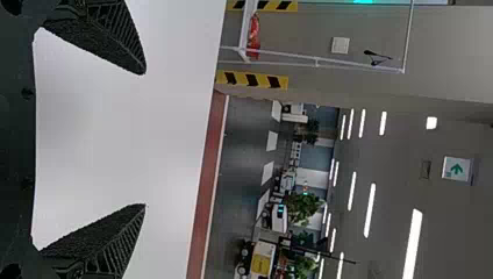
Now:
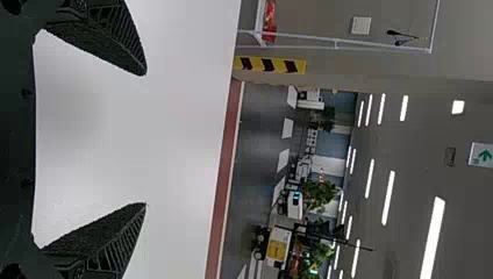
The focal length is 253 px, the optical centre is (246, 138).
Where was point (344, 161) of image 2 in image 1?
[328, 173]
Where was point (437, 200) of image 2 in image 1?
[415, 212]
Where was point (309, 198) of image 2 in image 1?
[294, 210]
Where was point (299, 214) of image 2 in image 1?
[283, 227]
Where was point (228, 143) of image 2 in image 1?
[212, 156]
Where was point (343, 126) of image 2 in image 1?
[326, 139]
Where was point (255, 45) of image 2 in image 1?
[239, 61]
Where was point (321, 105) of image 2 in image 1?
[305, 118]
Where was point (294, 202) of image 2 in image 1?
[279, 215]
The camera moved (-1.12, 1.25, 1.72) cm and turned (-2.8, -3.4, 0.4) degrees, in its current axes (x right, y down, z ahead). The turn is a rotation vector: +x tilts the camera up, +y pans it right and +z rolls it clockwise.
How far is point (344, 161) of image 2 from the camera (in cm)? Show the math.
In image 1: (328, 173)
Lens distortion: small
Without the rotation = (328, 173) rotated by (2.8, 3.4, -0.4) degrees = (345, 160)
Parallax in x = 345 − 344 = 1 px, too small to triangulate
Depth ≈ 1312.5 cm
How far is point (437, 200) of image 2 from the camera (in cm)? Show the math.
In image 1: (415, 212)
Lens distortion: small
Without the rotation = (415, 212) rotated by (2.8, 3.4, -0.4) degrees = (436, 200)
Parallax in x = 436 − 437 = -1 px, too small to triangulate
Depth ≈ 340.3 cm
